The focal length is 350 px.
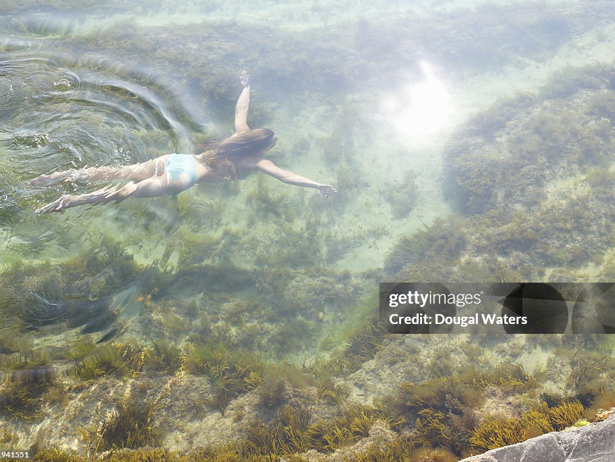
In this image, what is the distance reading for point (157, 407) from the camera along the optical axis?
4002 millimetres

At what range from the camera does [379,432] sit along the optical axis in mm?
3992

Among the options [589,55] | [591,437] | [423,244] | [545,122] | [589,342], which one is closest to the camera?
[591,437]

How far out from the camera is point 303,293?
5.32 meters

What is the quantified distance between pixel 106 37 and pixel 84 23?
122 centimetres

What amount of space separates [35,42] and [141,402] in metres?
7.61

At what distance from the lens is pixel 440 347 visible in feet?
15.6

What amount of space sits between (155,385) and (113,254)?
74.8 inches

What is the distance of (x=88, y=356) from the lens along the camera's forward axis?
161 inches

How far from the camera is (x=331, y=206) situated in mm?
6423

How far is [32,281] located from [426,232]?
18.6ft

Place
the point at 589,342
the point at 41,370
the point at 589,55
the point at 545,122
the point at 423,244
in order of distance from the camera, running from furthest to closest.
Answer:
the point at 589,55 → the point at 545,122 → the point at 423,244 → the point at 589,342 → the point at 41,370

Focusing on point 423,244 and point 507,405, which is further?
point 423,244

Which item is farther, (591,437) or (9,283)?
(9,283)

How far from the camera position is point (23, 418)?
3587mm

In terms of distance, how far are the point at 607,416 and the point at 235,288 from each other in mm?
4621

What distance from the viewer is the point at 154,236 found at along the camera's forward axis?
205 inches

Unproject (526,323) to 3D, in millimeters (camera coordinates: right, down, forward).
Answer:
(3017, 1275, 4838)

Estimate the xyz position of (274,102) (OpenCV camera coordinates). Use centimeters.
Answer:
(-71, -277, 762)

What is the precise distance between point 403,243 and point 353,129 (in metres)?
2.92

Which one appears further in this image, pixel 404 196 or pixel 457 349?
pixel 404 196

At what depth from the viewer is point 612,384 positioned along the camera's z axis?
165 inches

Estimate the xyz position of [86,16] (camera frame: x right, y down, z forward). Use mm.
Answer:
(-5339, -5206, 8646)
